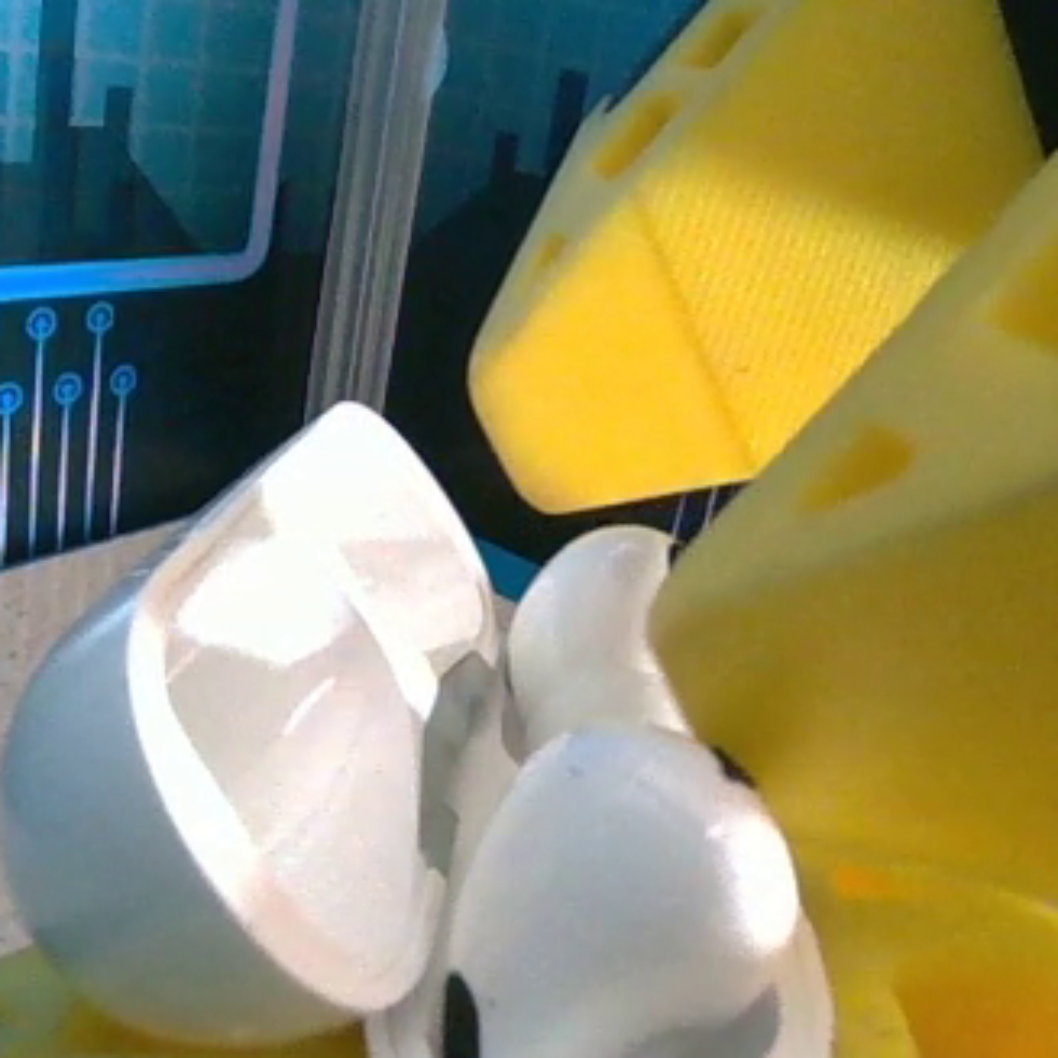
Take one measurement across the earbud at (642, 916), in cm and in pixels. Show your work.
Real size ≈ 1.6 cm
Opposite edges: (453, 904), (795, 927)
Size in the image = √((795 − 453)² + (927 − 904)²) = 343 px
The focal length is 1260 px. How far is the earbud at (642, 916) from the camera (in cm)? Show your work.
Depth = focal length × real size / size in the image = 1260 × 1.6 / 343 = 5.9 cm
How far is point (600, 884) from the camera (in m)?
0.056
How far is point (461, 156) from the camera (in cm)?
79.6
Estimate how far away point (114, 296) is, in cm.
69.8
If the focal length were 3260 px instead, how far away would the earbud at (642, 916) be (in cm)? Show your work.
Depth = focal length × real size / size in the image = 3260 × 1.6 / 343 = 15.2 cm
